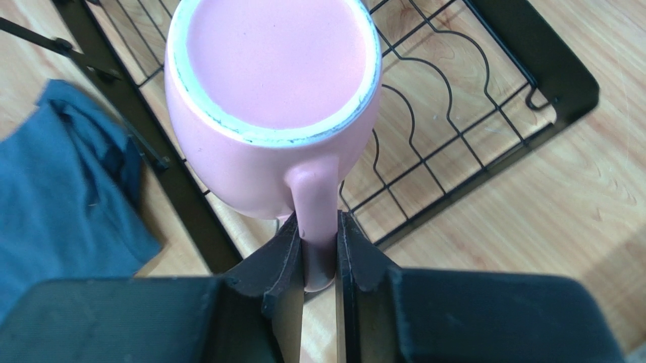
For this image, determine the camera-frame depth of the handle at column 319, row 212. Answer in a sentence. In camera coordinates, the handle at column 319, row 212 has a depth of 103 mm.
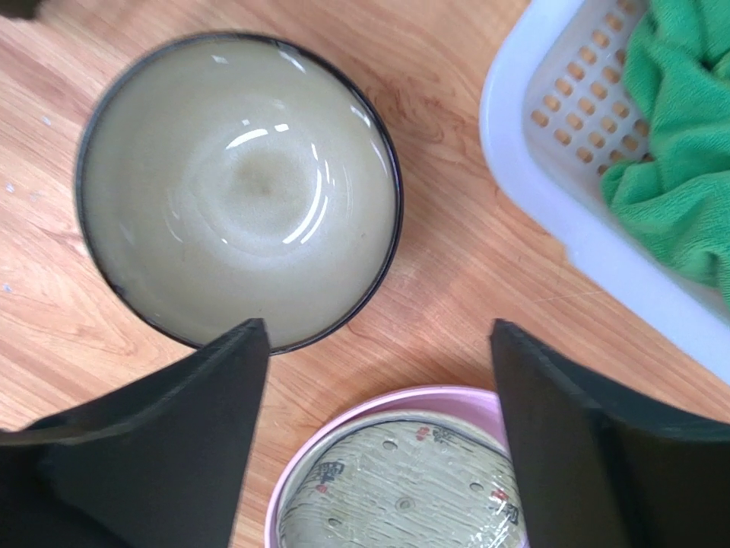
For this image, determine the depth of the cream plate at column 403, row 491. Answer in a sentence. In camera coordinates, the cream plate at column 403, row 491 has a depth of 304 mm.
